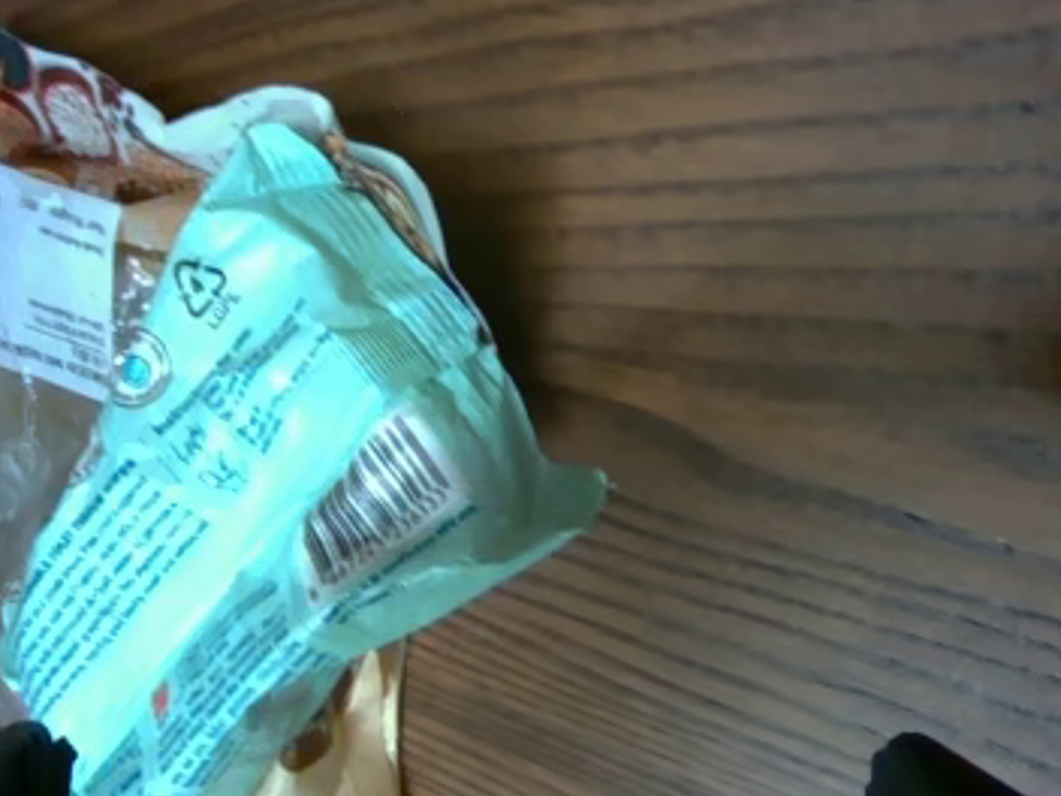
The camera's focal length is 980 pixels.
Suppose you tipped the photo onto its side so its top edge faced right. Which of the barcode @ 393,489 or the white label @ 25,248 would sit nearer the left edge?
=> The barcode.
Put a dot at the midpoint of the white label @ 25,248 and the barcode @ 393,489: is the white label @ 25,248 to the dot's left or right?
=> Left.
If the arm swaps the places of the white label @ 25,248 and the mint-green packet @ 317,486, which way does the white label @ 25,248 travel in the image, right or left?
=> Right.
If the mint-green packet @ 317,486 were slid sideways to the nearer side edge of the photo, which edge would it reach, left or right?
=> Left.
